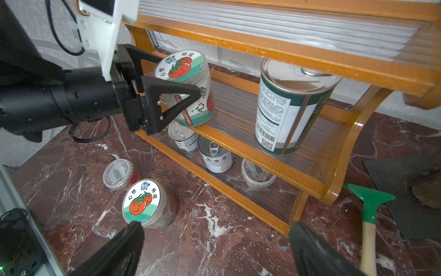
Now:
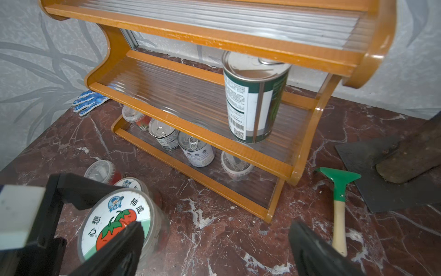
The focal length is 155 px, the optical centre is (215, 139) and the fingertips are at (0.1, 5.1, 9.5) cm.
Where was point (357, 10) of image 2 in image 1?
[421, 19]
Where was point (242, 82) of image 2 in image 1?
[284, 93]
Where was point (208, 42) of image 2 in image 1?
[249, 49]
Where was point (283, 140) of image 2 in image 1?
[309, 152]
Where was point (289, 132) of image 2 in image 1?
[315, 144]
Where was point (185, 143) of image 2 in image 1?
[205, 148]
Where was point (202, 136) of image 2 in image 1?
[227, 143]
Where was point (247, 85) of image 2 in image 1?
[289, 97]
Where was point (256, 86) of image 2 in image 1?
[300, 99]
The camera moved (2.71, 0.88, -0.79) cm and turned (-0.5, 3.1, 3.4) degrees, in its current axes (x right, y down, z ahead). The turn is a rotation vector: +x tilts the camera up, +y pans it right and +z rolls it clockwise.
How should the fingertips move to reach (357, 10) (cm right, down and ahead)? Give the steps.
Match in image 1: (421, 19)
Lens distortion: small
With the camera's turn undone = (421, 19) rotated by (0.5, -3.1, -3.4) degrees = (394, 14)
Shift in x = 394 - 357 = 37 px
Pixels from centre = 394 - 215 = 179 px
Depth = (focal length * move right - pixels from centre * move ahead) / shift = (155 * 2.71 - 179 * (-0.79)) / 37 = (420.05 - (-141.41)) / 37 = 561.46 / 37 = 15.2 cm
Right of the camera ≈ 13.9 cm
Down from the camera ≈ -11.8 cm
Offset = (right, down, depth) - fingertips = (13.9, -11.8, 15.2) - (0.1, 5.1, 9.5) = (13.8, -16.9, 5.7) cm
If I closed now, would that point be between the fingertips? no
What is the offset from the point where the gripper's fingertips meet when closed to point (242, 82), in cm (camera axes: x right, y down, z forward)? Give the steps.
Match in image 1: (284, 93)
Lens distortion: small
With the camera's turn undone = (284, 93) rotated by (0.5, -3.1, -3.4) degrees = (272, 89)
Shift in x = 272 - 242 = 30 px
Pixels from centre = 272 - 215 = 57 px
Depth = (focal length * move right - pixels from centre * move ahead) / shift = (155 * 2.71 - 57 * (-0.79)) / 30 = (420.05 - (-45.03)) / 30 = 465.08 / 30 = 15.5 cm
Right of the camera ≈ 2.7 cm
Down from the camera ≈ -5.3 cm
Offset = (right, down, depth) - fingertips = (2.7, -5.3, 15.5) - (0.1, 5.1, 9.5) = (2.6, -10.4, 6.0) cm
If I closed now, would that point be between the fingertips? no
